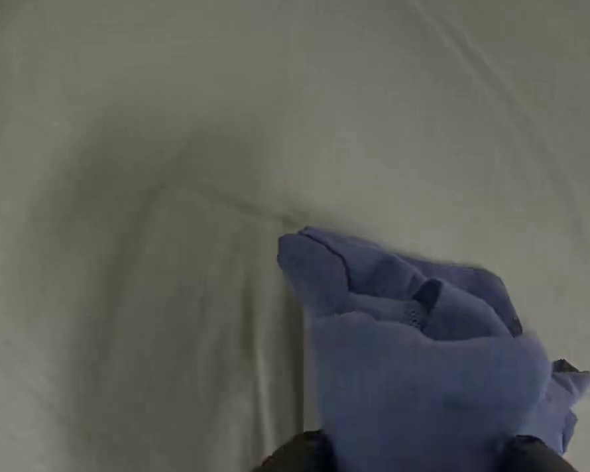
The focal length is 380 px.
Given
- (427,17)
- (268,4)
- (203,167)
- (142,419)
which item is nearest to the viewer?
(142,419)

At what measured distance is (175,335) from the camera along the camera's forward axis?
166 mm

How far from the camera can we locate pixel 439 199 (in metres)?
0.223

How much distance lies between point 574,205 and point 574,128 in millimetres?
105

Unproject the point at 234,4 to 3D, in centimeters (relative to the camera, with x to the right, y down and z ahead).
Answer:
(-5.2, -15.6, 23.2)

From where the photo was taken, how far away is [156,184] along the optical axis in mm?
186

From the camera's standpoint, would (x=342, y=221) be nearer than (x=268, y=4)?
Yes

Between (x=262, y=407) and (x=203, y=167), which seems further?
(x=203, y=167)

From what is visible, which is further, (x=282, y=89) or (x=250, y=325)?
(x=282, y=89)

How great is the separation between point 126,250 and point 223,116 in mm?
87

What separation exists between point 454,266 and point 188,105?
0.180 metres

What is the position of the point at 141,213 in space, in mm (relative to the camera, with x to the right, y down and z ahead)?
(-76, -12, 180)

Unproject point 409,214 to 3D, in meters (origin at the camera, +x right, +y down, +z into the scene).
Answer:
(0.066, -0.013, 0.214)

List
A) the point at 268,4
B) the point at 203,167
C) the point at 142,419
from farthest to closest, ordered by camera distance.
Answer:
the point at 268,4
the point at 203,167
the point at 142,419

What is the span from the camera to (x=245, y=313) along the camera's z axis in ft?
0.581

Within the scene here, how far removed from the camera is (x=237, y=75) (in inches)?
8.49

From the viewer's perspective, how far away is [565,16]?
422 mm

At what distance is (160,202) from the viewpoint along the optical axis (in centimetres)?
18.4

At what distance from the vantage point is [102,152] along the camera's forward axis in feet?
0.604

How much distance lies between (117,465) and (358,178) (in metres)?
0.192

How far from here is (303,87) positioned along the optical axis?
8.81 inches

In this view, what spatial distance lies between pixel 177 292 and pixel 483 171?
0.692 ft
